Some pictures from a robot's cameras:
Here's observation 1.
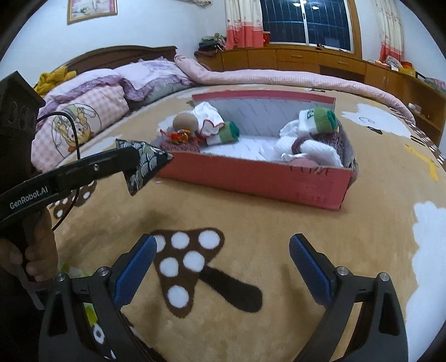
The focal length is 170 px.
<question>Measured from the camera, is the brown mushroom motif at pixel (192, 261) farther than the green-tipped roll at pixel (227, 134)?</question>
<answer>Nope</answer>
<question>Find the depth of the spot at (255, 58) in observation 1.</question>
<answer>Around 170.4 centimeters</answer>
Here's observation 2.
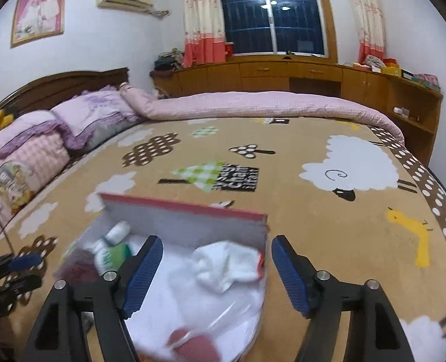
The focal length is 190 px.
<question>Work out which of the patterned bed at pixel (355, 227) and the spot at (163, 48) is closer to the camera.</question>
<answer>The patterned bed at pixel (355, 227)</answer>
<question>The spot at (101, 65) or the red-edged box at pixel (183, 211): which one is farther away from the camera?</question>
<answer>The spot at (101, 65)</answer>
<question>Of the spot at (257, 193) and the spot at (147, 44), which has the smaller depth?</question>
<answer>The spot at (257, 193)</answer>
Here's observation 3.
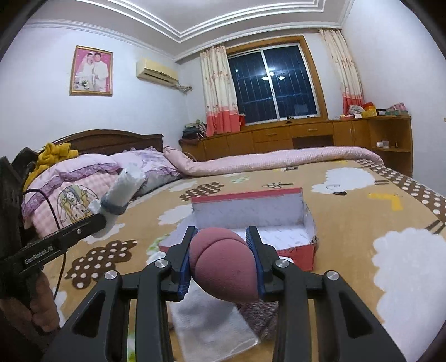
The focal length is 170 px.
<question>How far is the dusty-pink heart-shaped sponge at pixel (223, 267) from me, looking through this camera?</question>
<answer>Around 8.1 centimeters</answer>
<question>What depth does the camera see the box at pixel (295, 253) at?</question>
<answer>Around 22.0 centimeters</answer>
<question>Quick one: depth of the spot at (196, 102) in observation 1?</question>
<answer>Around 31.8 centimeters</answer>
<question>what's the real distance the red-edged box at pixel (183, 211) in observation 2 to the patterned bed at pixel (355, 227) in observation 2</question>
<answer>Around 26.6 centimeters</answer>
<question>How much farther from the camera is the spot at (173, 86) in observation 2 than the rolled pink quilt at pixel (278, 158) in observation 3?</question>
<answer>106.1 centimeters</answer>
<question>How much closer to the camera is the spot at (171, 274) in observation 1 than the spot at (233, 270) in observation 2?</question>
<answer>5.5 centimeters</answer>
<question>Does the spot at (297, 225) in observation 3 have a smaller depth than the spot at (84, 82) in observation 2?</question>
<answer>Yep</answer>
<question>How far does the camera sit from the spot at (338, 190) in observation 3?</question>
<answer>Around 48.0 centimeters</answer>
